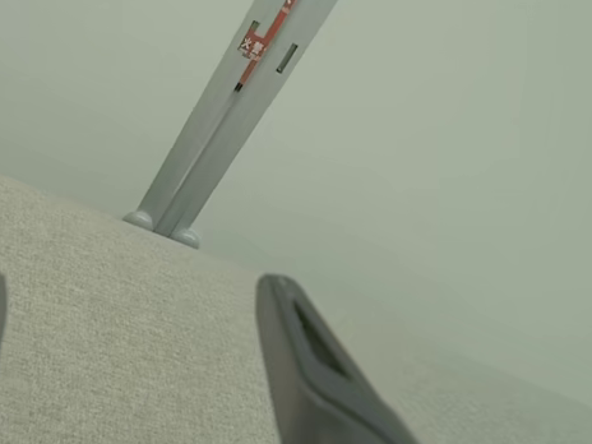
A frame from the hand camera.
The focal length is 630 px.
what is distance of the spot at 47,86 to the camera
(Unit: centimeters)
66.6 cm or so.
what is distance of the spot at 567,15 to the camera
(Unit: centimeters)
81.0 cm or so.
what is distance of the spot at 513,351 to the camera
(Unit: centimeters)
108.7 cm or so.
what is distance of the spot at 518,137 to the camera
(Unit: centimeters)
87.7 cm or so.
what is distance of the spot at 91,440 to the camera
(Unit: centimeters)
25.3 cm or so.
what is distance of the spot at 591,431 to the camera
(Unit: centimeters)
66.4 cm or so.
